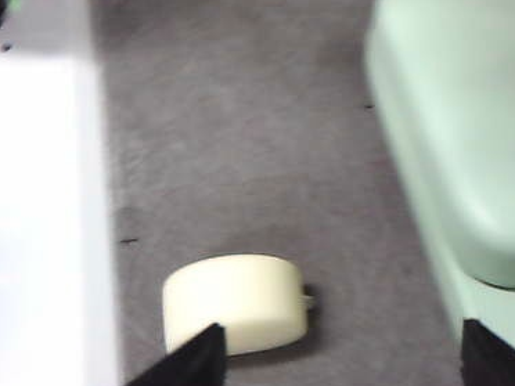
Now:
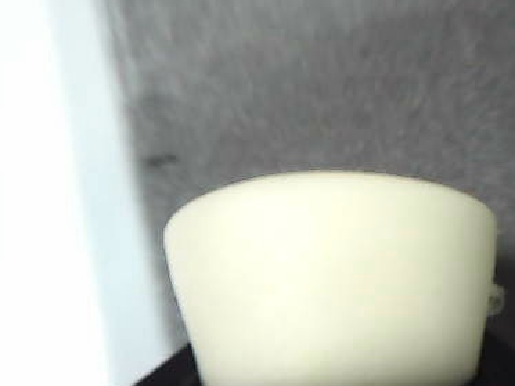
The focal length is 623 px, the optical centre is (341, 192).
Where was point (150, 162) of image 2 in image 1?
[123, 240]
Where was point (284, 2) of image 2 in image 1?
[209, 166]
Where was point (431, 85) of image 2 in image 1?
[281, 212]
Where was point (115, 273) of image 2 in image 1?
[95, 298]
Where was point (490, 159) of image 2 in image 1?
[307, 250]
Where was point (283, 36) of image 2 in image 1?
[206, 182]
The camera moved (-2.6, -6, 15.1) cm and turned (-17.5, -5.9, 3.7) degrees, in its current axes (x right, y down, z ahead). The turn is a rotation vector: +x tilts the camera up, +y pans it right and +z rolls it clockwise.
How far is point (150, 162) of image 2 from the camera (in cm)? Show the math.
In image 1: (123, 240)
Lens distortion: small
Without the rotation = (123, 240) rotated by (17.5, 5.9, -3.7) degrees = (187, 61)
Parallax in y = 61 - 162 = -101 px
Pixels from centre = 61 - 192 = -131 px
Depth = (focal length * move down - pixels from centre * move ahead) / parallax = (623 * (-6) - (-131) * 15.1) / (-101) = (-3738 - (-1978.1)) / (-101) = -1759.9 / (-101) = 17.4 cm
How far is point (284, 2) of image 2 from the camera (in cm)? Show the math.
In image 1: (209, 166)
Lens distortion: small
Without the rotation = (209, 166) rotated by (17.5, 5.9, -3.7) degrees = (262, -24)
Parallax in y = -24 - 2 = -26 px
Pixels from centre = -24 - 192 = -216 px
Depth = (focal length * move down - pixels from centre * move ahead) / parallax = (623 * (-6) - (-216) * 15.1) / (-26) = (-3738 - (-3261.6)) / (-26) = -476.4 / (-26) = 18.3 cm
